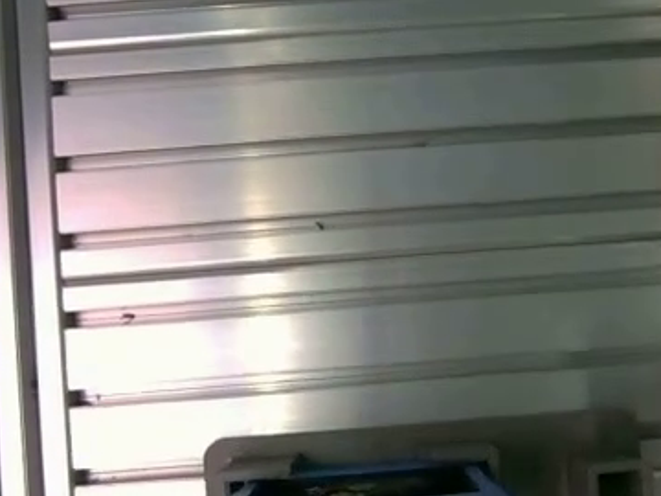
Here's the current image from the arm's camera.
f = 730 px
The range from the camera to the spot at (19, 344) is 378 mm.
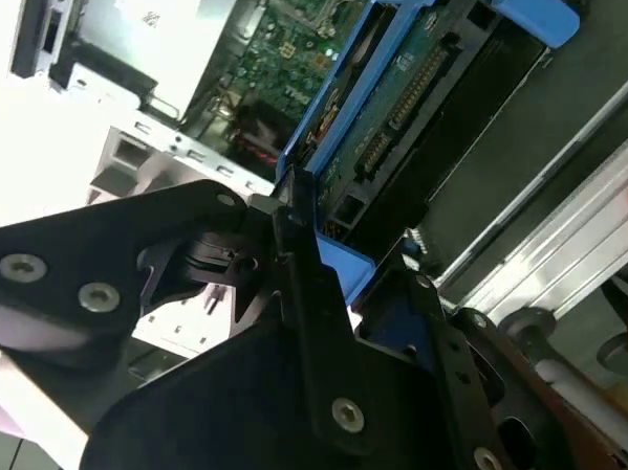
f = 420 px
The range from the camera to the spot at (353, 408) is 68 mm.
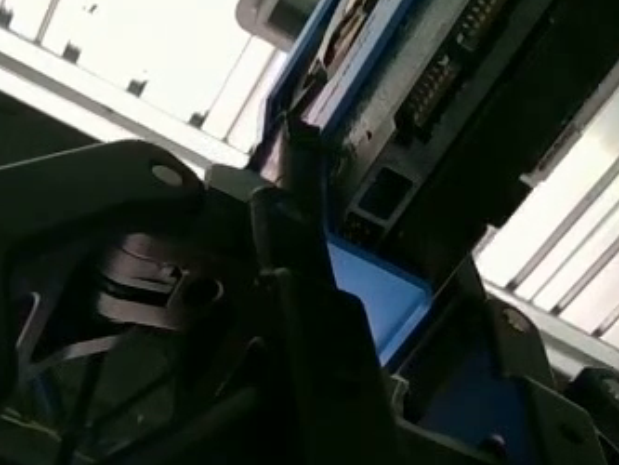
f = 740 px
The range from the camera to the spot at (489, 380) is 113 mm.
